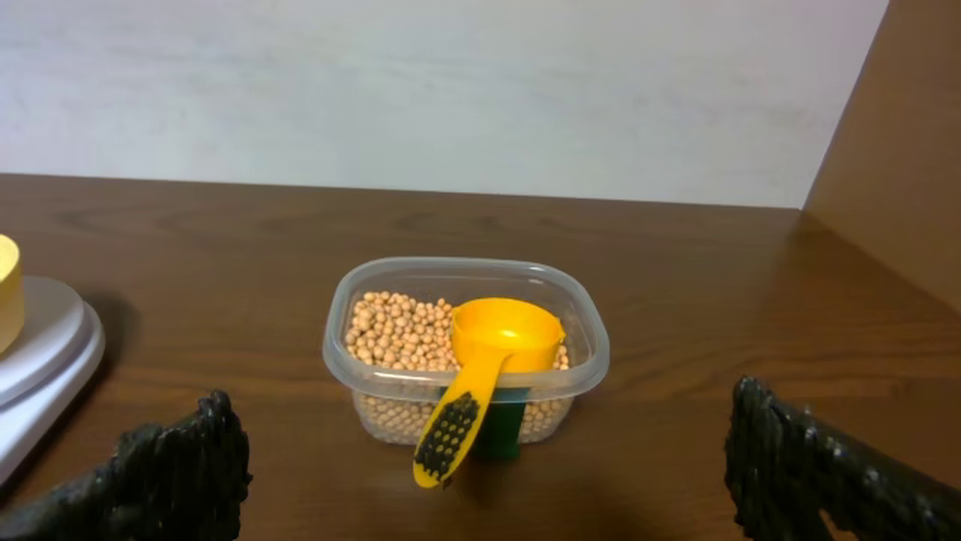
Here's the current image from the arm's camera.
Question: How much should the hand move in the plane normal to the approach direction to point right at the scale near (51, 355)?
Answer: 0.245 m left, 0.090 m down

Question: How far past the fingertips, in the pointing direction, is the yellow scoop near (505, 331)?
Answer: 0.188 m

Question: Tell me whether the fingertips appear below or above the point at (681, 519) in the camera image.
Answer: Above

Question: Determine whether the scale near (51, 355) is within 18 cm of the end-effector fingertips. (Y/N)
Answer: N

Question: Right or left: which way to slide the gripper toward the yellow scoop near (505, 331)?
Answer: Right

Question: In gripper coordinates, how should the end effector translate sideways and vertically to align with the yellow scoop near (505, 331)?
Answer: 0.017 m right, 0.090 m down

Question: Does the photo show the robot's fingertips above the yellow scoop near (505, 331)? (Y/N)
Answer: N

